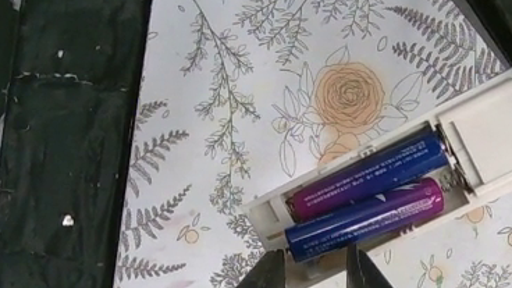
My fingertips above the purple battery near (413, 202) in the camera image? no
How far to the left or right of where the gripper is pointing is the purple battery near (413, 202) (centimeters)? right by 2.6 centimeters
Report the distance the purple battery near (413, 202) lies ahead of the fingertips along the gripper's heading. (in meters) 0.008 meters
